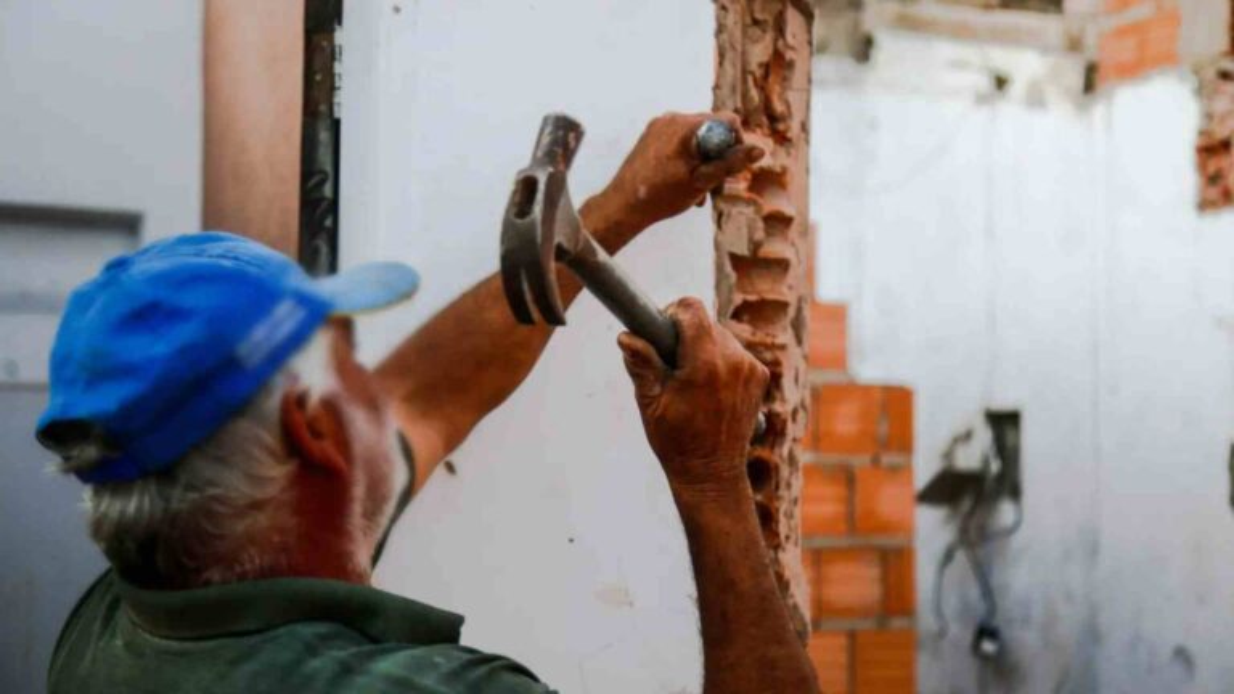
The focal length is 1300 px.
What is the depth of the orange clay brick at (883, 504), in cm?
430.1
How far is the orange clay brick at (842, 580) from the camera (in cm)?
429.3
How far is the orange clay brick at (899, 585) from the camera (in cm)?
438.3
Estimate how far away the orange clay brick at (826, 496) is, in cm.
422.3
